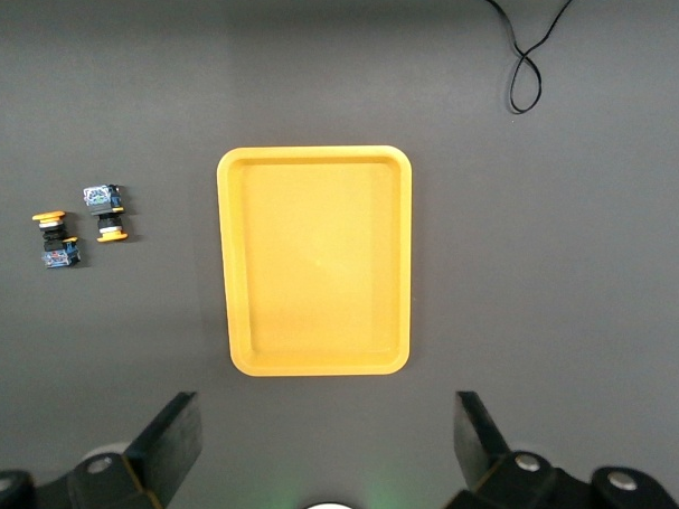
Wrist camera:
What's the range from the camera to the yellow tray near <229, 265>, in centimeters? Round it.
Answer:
62 cm from the camera.
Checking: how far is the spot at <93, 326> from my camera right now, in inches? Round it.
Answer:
That's 27 in.
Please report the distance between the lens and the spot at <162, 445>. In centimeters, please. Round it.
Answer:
It's roughly 12 cm from the lens.
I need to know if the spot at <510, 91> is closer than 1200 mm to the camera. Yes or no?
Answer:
yes
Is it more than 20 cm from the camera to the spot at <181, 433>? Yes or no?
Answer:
no
